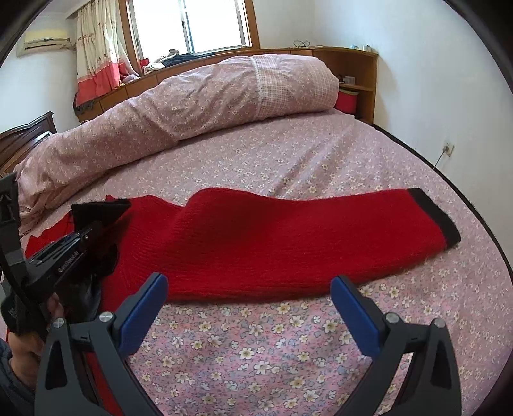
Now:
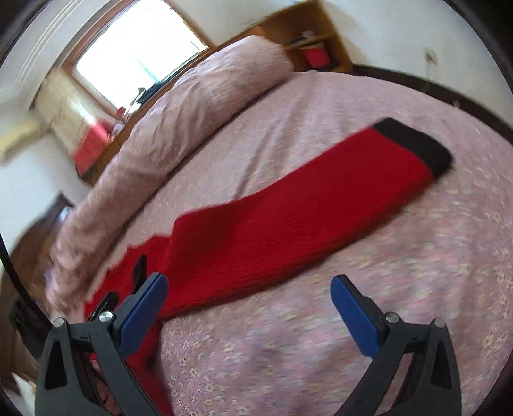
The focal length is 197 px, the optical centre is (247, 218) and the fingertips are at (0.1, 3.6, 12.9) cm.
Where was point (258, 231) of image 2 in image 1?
[296, 238]
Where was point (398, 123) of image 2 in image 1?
[427, 196]
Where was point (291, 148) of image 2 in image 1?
[333, 175]
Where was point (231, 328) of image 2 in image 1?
[252, 334]
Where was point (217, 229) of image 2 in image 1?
[251, 220]
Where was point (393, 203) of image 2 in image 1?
[418, 255]
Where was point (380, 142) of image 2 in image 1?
[412, 205]
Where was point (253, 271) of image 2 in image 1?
[282, 278]
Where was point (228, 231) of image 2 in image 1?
[263, 226]
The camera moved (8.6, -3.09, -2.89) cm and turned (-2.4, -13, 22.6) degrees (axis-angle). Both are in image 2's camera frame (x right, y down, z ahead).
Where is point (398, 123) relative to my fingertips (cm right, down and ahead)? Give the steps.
Same point in image 1: (427, 196)
Lens distortion: too large to triangulate
Estimated depth ≈ 15.8 cm
Right of the camera ≈ 17.7 cm
Down from the camera ≈ -11.2 cm
Offset = (right, down, depth) - fingertips = (17.7, -11.2, 15.8) - (0.1, 3.6, 12.9) = (17.6, -14.8, 2.9) cm
Would closing now pinch that exact spot? no
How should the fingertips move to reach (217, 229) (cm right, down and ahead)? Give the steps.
Same point in image 1: (251, 220)
Lens distortion: small
Corrected for the turn = (251, 220) rotated by (2.4, 13, -22.6) degrees = (294, 201)
Disparity in x = 294 - 217 = 77 px
Pixels from centre = 294 - 247 = 47 px
Depth = (focal length × move right - pixels from centre × move ahead) / disparity = (197 × 8.6 - 47 × (-2.89)) / 77 = (1694.2 - (-135.83)) / 77 = 1830.03 / 77 = 23.8 cm
Right of the camera = (x - centre x) × depth / focal length = (217 - 247) × 23.8 / 197 = -3.6 cm
Down from the camera = (y - centre y) × depth / focal length = (229 - 218) × 23.8 / 197 = 1.3 cm
Offset = (right, down, depth) - fingertips = (-3.6, 1.3, 23.8) - (0.1, 3.6, 12.9) = (-3.7, -2.3, 10.9) cm
Would closing now pinch that exact spot? no
